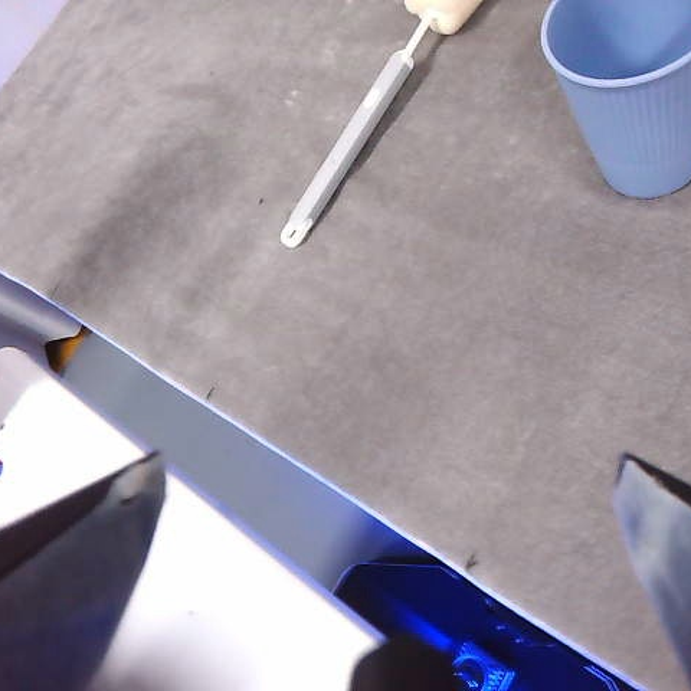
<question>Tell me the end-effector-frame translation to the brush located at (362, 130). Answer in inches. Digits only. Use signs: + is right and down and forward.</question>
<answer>-0.9, -1.8, 15.1</answer>
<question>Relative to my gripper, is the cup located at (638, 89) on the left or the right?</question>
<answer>right</answer>
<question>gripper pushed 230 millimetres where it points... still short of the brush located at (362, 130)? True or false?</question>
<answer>true</answer>
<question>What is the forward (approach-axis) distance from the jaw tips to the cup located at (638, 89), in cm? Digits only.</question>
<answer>19.0</answer>
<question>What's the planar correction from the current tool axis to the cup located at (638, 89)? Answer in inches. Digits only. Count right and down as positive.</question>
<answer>4.2, -2.9</answer>
